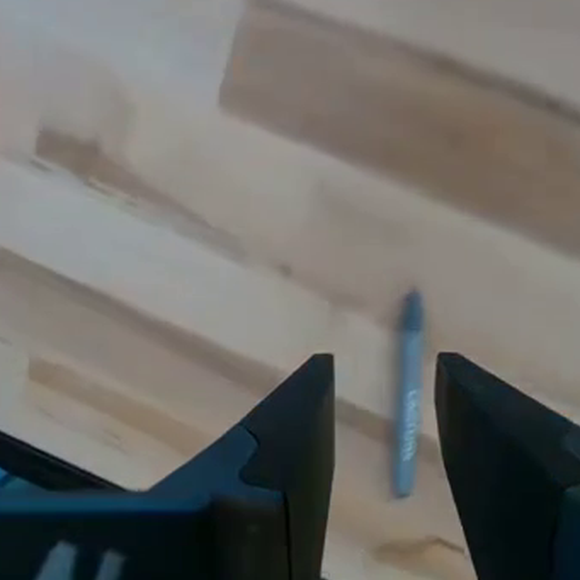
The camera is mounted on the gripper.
Question: How far vertically does the grey pen sit from the gripper's forward line, in the gripper's own frame? No need to be exact.
Answer: 6 centimetres down

Question: Which way is the grey pen from the gripper, left or right?
Answer: right

Question: Give me the range from the camera to the grey pen. No need to be exact.
Answer: approximately 21 centimetres

